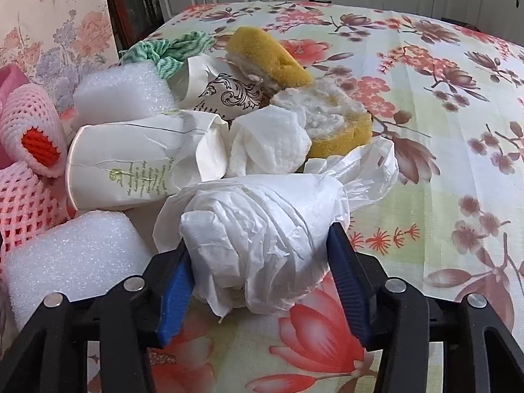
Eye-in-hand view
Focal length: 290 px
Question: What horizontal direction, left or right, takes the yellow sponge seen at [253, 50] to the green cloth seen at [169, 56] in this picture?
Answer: Left.

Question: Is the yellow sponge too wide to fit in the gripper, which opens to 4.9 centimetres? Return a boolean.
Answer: False

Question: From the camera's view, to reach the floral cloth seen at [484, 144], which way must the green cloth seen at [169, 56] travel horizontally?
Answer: Right.

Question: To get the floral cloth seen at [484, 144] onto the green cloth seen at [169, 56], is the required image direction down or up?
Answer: Up.

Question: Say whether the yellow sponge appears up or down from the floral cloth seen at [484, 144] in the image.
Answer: Up.

